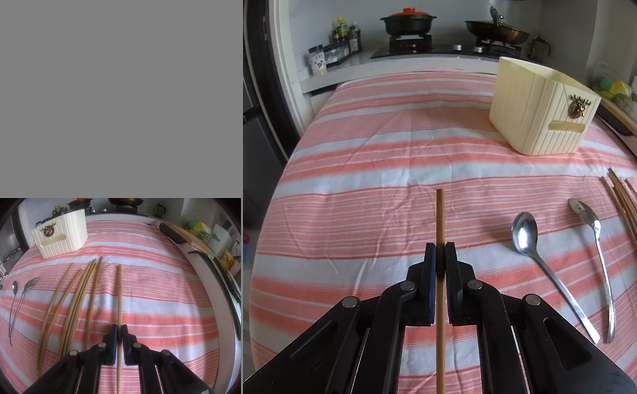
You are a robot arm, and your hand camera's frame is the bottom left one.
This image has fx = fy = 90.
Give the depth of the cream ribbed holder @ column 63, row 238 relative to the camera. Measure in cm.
It's roughly 17.6 cm from the lens.
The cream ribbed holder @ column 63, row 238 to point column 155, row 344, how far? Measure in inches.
About 12.5 in.
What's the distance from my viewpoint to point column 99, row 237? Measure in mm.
Its depth is about 259 mm.
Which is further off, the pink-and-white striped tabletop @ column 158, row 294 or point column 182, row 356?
The pink-and-white striped tabletop @ column 158, row 294.
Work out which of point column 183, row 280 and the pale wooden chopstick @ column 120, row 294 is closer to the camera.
The nearer one is the pale wooden chopstick @ column 120, row 294.
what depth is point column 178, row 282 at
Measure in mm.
Depth: 175 mm.
